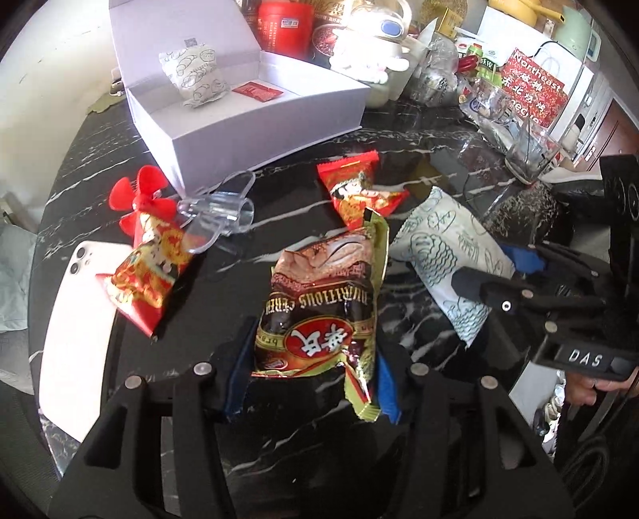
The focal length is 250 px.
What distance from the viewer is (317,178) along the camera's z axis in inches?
8.25

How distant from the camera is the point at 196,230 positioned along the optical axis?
0.467 ft

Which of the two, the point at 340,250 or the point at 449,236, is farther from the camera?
the point at 449,236

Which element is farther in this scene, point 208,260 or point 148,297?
point 208,260

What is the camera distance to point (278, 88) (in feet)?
1.03

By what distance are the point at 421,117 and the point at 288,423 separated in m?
0.45

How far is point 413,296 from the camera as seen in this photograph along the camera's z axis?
0.525 ft

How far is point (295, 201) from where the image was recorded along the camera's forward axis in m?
0.19

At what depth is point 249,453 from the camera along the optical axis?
3.76 inches

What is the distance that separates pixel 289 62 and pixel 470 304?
0.37 meters

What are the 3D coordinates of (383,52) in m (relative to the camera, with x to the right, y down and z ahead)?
(0.091, -0.259, 0.222)

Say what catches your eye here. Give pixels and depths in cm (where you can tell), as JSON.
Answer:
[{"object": "red fan toy", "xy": [139, 196], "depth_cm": 13.9}, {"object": "clear plastic scoop", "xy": [223, 212]}, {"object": "white phone", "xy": [76, 319]}, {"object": "open white box", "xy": [255, 120], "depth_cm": 16.5}, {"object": "small red sachet", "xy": [257, 92], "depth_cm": 28.5}, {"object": "black marble table", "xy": [419, 152], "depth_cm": 26.9}]

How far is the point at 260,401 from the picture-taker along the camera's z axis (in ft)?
0.37

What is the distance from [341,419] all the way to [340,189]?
15.3cm

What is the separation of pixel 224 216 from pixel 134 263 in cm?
6.4

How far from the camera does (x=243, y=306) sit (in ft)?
0.46

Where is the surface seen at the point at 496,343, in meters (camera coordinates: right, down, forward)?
(0.147, 0.070, 0.146)

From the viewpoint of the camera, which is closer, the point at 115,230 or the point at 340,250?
the point at 340,250
